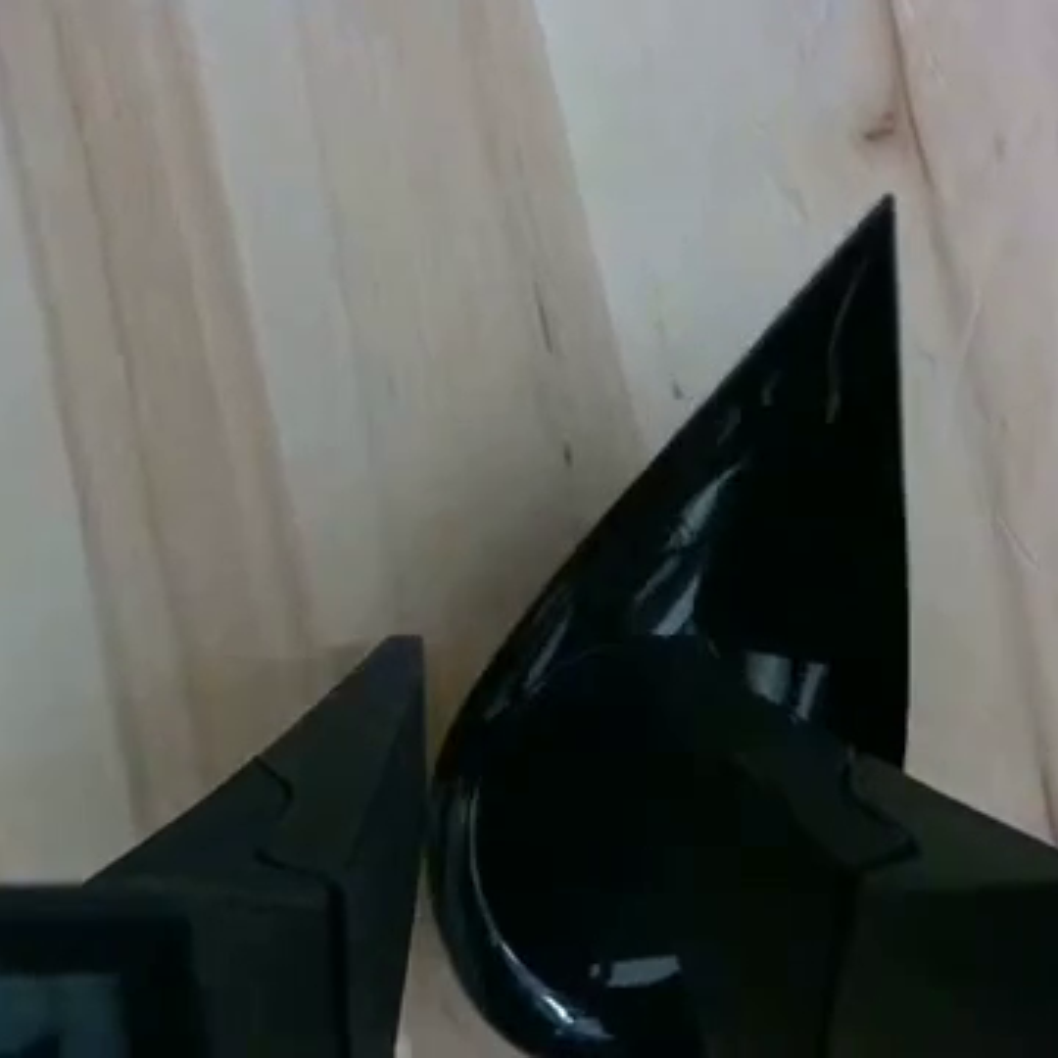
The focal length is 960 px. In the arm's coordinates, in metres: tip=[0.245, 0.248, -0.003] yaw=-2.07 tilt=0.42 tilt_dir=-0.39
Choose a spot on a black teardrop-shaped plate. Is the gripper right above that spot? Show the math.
Black teardrop-shaped plate: pixel (742, 559)
Spot straight below the gripper: (545, 689)
Offset right in the picture ≈ 0.021 m
Offset up in the picture ≈ 0.015 m
Picture right, in the arm's axes = (cos(yaw), sin(yaw)) = (cos(-2.07), sin(-2.07)) = (-0.479, -0.878)
Picture up, in the arm's axes = (-sin(yaw), cos(yaw)) = (0.878, -0.479)
Move = offset right × picture right + offset up × picture up = 0.021 × (-0.479, -0.878) + 0.015 × (0.878, -0.479) = (0.003, -0.026) m
New position = tip + move = (0.245, 0.248) + (0.003, -0.026) = (0.248, 0.222) m
Length of the move = √(0.003² + (-0.026)²) = 0.026 m
Lined up (within 0.02 m)? 0.026 ≥ 0.02, so no
